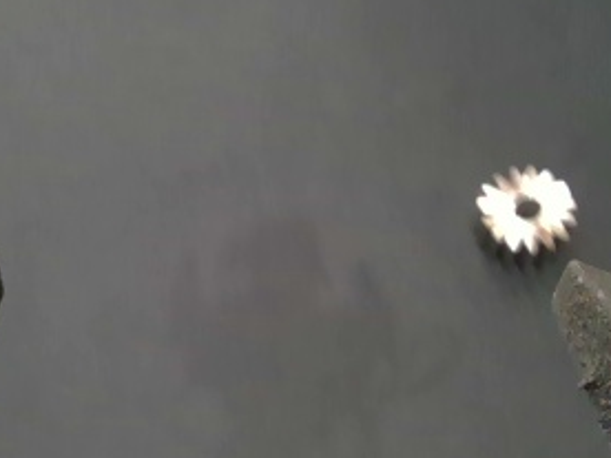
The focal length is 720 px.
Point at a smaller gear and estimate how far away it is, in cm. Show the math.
Location: (525, 204)
Endpoints: (485, 227), (569, 193)
Apparent size = √((569 − 485)² + (227 − 193)²) = 91 px
Physical size ≈ 5.1 cm
Distance from the camera = focal length × physical size ÷ apparent size = 720 × 5.1 ÷ 91 = 40.4 cm
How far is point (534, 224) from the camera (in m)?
0.40
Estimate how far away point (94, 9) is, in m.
0.55
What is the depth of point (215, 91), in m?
0.51
